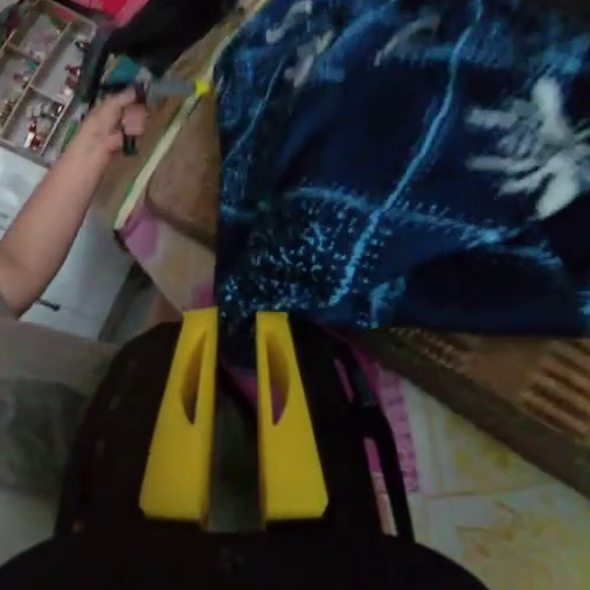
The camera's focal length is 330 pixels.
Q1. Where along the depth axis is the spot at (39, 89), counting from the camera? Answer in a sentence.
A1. In this image, the depth of the spot at (39, 89) is roughly 7.2 ft.

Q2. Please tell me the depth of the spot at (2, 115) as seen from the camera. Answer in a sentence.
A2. Along the camera's viewing axis, the spot at (2, 115) is 6.8 ft out.

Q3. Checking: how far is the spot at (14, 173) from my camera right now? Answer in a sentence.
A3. The distance between the lens and the spot at (14, 173) is 6.5 ft.

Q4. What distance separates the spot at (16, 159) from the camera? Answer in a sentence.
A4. Relative to the camera, the spot at (16, 159) sits at a depth of 6.4 ft.

